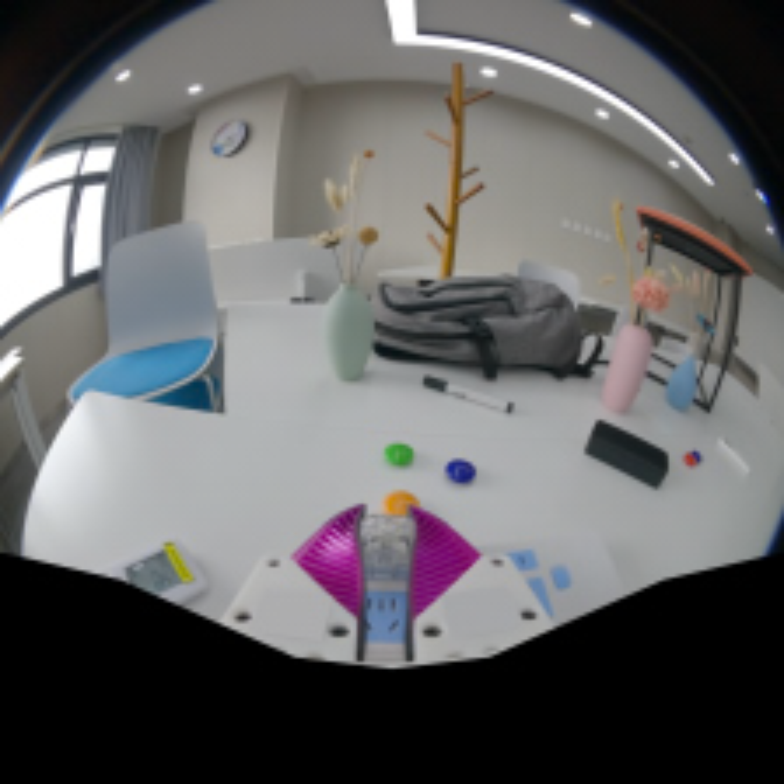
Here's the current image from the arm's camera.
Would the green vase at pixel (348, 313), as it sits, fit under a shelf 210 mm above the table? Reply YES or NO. YES
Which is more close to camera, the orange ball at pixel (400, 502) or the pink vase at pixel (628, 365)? the orange ball
